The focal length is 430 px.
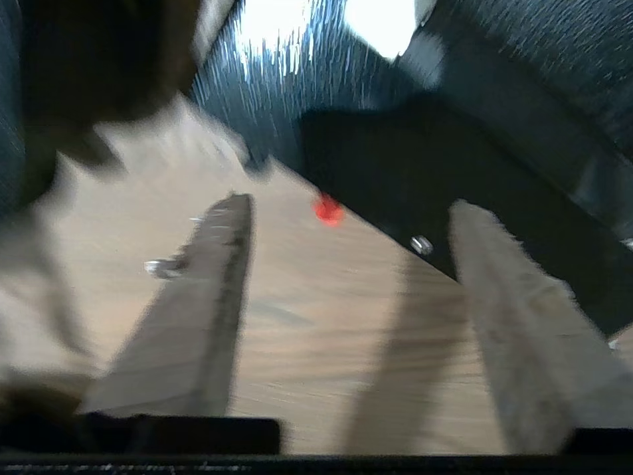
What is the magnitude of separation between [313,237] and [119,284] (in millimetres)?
203

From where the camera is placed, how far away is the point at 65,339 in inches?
18.46

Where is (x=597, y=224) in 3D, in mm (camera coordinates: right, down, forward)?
(139, -7, 208)

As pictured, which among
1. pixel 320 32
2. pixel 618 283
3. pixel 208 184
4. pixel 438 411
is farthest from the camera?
pixel 438 411

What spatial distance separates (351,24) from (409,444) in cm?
55.0

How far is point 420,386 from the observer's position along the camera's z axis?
0.504 metres

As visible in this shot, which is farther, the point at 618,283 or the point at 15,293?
the point at 15,293

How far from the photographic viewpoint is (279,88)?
0.176 m

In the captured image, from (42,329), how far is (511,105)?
49.8 cm

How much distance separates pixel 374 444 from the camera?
0.565m

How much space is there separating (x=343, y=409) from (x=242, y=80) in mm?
454

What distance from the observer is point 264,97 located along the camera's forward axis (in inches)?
7.01

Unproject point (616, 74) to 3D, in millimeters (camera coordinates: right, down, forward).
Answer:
(121, -65, 169)

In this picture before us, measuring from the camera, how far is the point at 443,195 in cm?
20.3

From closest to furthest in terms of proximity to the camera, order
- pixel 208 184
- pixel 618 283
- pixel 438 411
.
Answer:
1. pixel 618 283
2. pixel 208 184
3. pixel 438 411

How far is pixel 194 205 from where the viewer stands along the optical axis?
1.251ft

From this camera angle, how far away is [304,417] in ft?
1.758

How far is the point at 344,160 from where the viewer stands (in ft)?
0.636

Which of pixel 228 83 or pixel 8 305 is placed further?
pixel 8 305

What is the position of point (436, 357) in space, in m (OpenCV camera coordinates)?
(0.135, 0.135, 0.478)

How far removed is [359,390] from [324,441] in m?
0.110

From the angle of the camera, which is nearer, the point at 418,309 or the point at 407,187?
the point at 407,187

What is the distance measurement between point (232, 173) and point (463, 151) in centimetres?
22.4
